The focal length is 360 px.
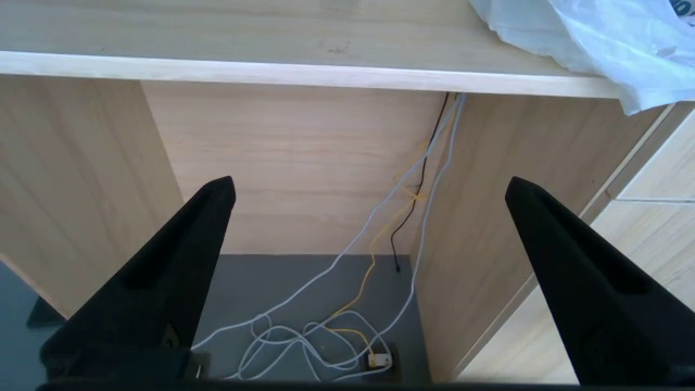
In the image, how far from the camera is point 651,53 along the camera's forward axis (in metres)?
0.25

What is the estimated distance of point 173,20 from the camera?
0.32 meters

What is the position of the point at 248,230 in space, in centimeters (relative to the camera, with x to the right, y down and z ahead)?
(-32.4, 9.1, 117.1)

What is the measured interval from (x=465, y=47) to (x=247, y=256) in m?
1.10

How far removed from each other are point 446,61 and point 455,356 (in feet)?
2.56

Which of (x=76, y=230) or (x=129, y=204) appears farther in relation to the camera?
(x=129, y=204)

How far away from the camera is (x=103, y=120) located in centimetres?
66.7

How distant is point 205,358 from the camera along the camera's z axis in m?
1.05

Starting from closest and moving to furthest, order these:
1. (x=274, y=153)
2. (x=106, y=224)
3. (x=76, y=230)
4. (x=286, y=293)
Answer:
(x=76, y=230) < (x=106, y=224) < (x=274, y=153) < (x=286, y=293)

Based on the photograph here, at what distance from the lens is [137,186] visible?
791 millimetres

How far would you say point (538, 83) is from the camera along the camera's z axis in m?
0.29

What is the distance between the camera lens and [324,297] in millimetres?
1175

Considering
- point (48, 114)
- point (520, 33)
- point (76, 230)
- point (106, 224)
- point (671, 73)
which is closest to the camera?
point (671, 73)

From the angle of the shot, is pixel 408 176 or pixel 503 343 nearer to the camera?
pixel 503 343

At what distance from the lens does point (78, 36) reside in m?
0.28

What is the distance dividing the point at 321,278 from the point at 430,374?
0.44 m

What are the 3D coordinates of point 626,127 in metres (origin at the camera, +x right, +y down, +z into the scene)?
(0.315, -0.086, 0.401)

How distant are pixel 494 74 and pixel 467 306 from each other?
63.7 cm

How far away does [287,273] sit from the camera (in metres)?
1.23

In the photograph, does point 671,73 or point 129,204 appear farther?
point 129,204

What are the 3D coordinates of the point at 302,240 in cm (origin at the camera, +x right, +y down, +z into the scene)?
(-15.2, 12.8, 121.7)

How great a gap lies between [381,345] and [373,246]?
32.0 cm

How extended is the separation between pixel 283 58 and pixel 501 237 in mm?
543
